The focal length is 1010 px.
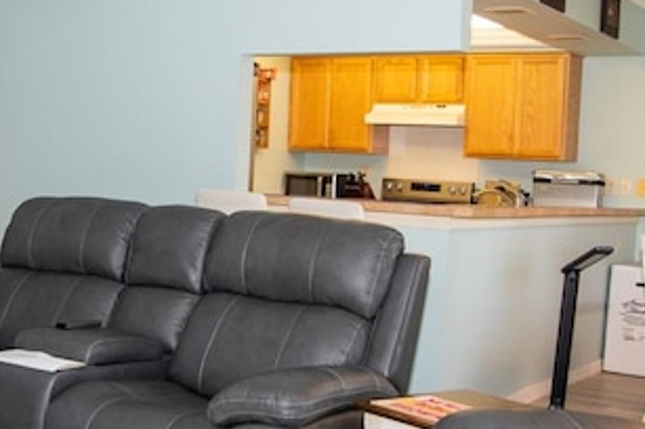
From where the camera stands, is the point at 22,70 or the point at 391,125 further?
the point at 391,125

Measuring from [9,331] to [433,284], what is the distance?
193cm

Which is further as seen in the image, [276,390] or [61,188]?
[61,188]

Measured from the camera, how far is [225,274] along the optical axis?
353cm

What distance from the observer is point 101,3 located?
5677 mm

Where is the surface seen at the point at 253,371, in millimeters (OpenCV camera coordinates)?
(-227, 509, 3283)

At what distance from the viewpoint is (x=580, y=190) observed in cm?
745

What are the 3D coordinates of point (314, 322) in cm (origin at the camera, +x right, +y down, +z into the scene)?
(-3, 35, 328)

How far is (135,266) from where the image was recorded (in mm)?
3754

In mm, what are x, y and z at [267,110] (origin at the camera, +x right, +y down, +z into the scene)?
(-443, -837, 8105)

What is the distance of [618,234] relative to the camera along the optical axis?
721 centimetres

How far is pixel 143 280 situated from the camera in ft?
12.2

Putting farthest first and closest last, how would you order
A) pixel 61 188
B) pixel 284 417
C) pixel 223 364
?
pixel 61 188 → pixel 223 364 → pixel 284 417

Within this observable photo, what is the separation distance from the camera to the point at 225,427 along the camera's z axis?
2829mm

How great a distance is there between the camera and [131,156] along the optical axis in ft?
18.4

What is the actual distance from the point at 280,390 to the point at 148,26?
129 inches

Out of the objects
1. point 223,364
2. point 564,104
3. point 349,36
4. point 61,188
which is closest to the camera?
point 223,364

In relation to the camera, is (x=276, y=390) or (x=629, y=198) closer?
(x=276, y=390)

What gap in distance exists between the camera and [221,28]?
531 centimetres

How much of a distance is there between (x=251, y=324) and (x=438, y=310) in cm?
154

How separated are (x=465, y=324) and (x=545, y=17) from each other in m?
2.00

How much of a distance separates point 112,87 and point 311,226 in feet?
8.62

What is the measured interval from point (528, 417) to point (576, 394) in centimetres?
408
